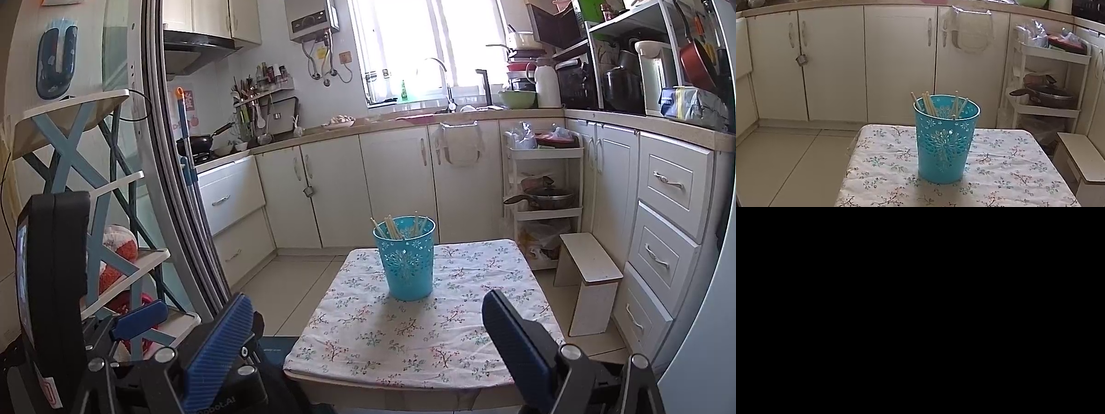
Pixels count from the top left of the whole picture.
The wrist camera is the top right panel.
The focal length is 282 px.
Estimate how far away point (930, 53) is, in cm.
138.1
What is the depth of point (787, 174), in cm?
132.1
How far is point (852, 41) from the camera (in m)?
1.397
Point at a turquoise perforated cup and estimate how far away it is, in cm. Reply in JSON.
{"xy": [946, 140], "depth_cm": 52.7}
